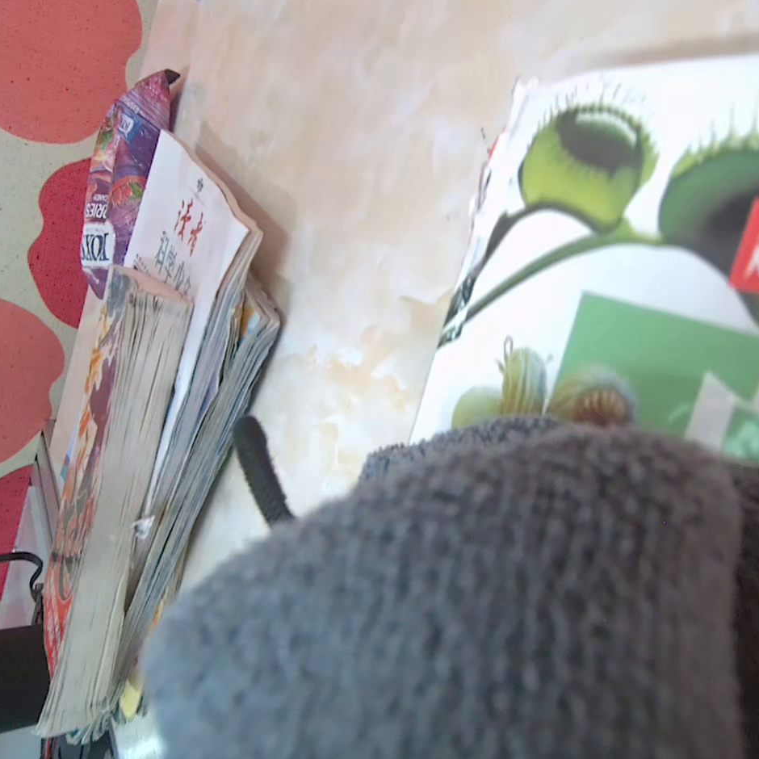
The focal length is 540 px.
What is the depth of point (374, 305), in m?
0.20
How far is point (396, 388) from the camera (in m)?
0.18
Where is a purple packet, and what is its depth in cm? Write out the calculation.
Position in the image: (140, 111)
Opposite edges: (84, 271), (152, 74)
Span in pixels = sqrt((152 - 84)^2 + (271 - 74)^2) = 208 px
Physical span: about 15.7 cm
Distance = focal length * physical span / span in pixels = 540 * 15.7 / 208 = 40.8 cm
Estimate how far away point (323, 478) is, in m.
0.20
